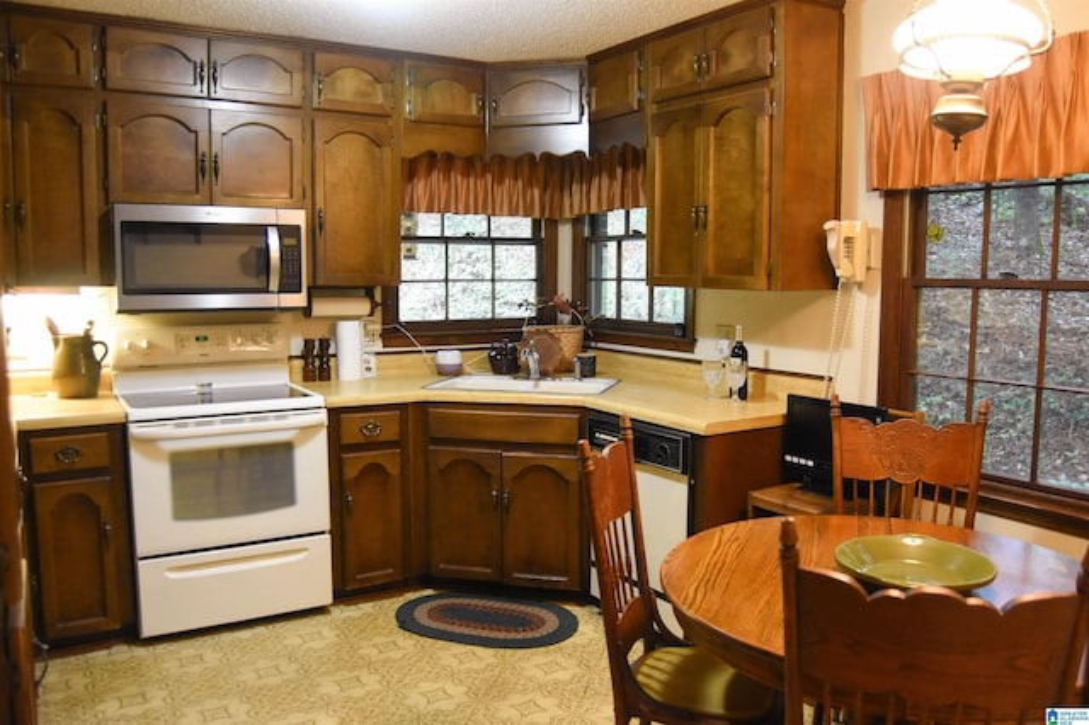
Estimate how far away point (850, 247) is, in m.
3.119
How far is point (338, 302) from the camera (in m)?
4.145
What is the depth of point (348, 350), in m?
4.102
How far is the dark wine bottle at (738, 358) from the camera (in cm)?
351.8
